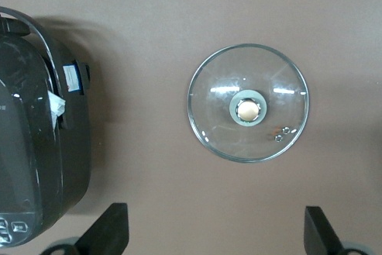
- How far forward, along the gripper's axis, is the large black rice cooker located at (24, 153) from the tips of the jaws? Use cm.
- 26.6 centimetres.
- Tell me the sideways distance I'd have to cover to line up with the large black rice cooker located at (24, 153). Use cm.
- 29.6 centimetres left.
